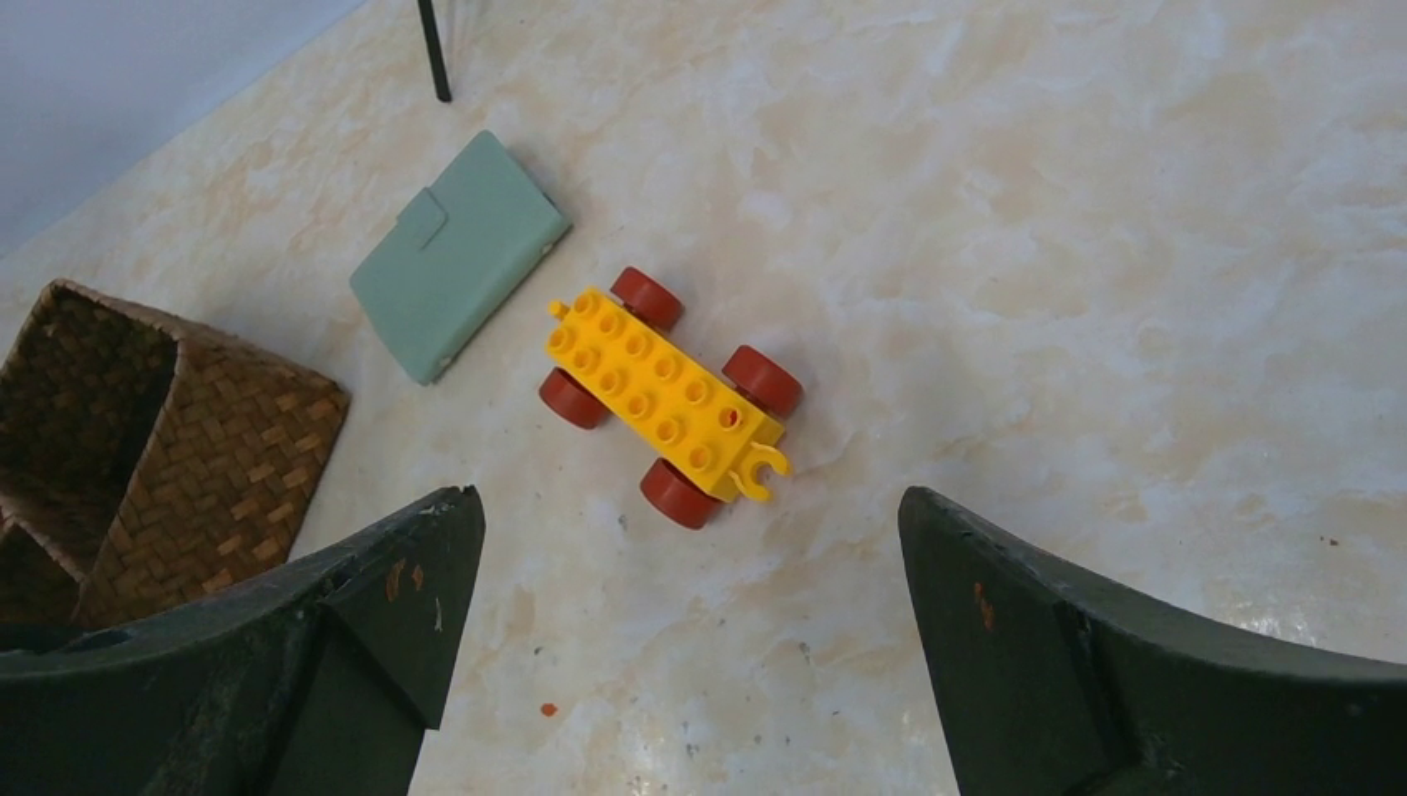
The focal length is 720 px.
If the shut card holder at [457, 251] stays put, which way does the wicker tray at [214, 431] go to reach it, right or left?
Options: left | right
right
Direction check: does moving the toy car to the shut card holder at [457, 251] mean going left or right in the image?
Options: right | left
left
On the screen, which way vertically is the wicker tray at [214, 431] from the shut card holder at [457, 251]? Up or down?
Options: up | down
down
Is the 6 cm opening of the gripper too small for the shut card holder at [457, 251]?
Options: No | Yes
Yes
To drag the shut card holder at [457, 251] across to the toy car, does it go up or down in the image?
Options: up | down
down
